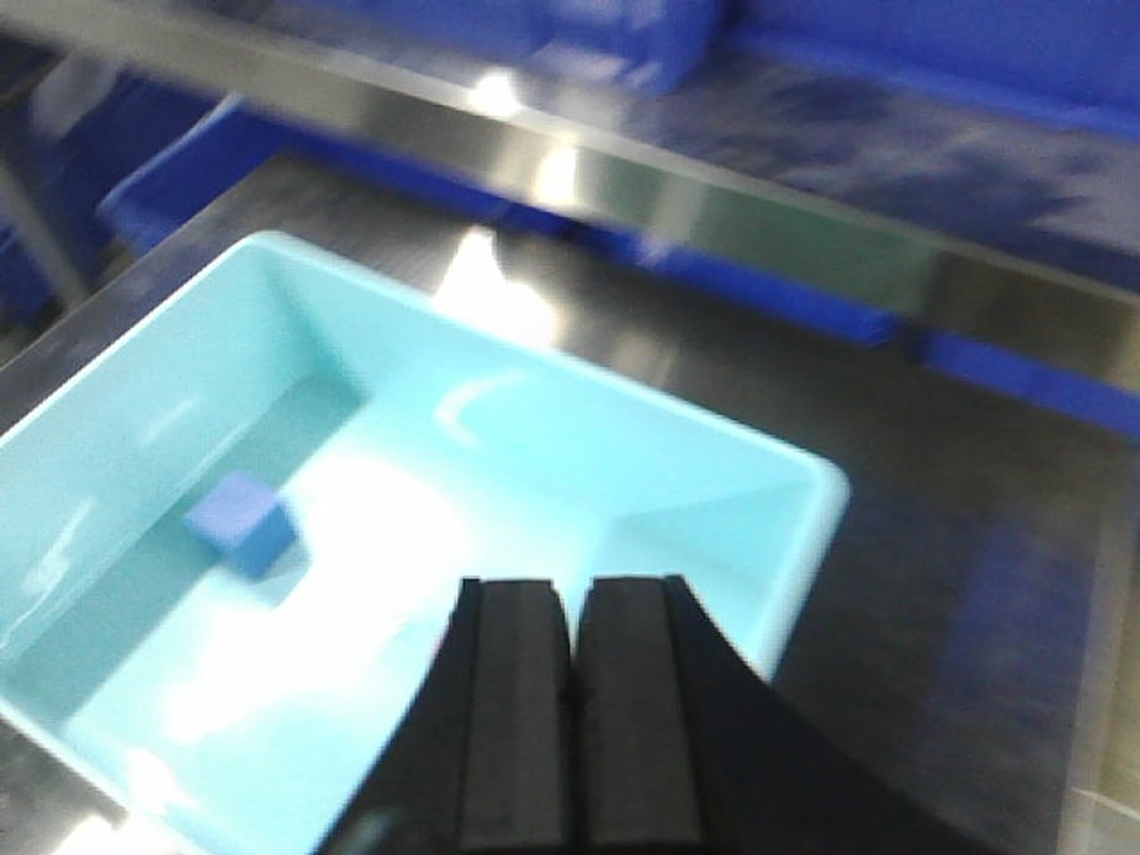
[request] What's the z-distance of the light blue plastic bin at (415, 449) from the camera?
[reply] It's roughly 49.3 cm from the lens.
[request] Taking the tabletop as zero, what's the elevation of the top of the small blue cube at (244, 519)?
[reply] It reaches 4.1 cm.
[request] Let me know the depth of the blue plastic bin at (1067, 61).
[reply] Looks like 52.0 cm.
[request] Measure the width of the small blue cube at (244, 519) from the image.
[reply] About 4.6 cm, judging by the image.
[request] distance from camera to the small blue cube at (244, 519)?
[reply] Maybe 42.4 cm.
